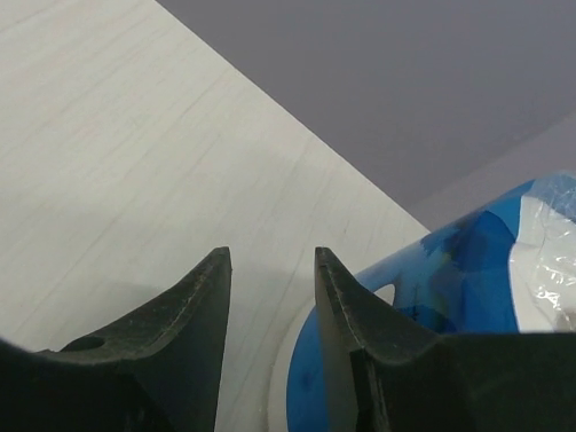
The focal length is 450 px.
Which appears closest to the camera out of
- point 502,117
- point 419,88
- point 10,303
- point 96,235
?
point 10,303

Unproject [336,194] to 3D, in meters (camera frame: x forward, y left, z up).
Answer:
(0.260, -0.028, 0.013)

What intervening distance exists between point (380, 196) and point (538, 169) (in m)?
0.271

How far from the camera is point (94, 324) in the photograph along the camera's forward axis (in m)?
0.159

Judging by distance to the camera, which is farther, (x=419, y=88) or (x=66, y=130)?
(x=419, y=88)

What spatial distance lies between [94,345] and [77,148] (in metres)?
0.134

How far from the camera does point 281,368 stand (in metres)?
0.189

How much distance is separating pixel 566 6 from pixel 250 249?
33.0cm

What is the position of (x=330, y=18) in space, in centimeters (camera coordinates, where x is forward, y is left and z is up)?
(36.3, -3.5, 16.2)

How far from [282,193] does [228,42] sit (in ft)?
0.680

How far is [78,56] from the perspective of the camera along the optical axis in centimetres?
20.4

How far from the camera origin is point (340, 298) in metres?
0.099

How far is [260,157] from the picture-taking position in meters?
0.240

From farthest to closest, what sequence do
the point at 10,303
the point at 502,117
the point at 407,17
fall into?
the point at 502,117 > the point at 407,17 > the point at 10,303

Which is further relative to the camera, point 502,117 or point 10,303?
point 502,117

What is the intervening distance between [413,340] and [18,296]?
5.28 inches

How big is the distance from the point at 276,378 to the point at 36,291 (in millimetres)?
97

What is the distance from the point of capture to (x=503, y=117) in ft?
1.488

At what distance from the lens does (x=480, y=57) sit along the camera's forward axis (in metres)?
0.393

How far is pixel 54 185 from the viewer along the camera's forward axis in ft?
0.566

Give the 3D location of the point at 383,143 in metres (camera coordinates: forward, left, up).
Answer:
(0.496, -0.105, 0.080)

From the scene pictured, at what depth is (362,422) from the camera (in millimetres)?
61
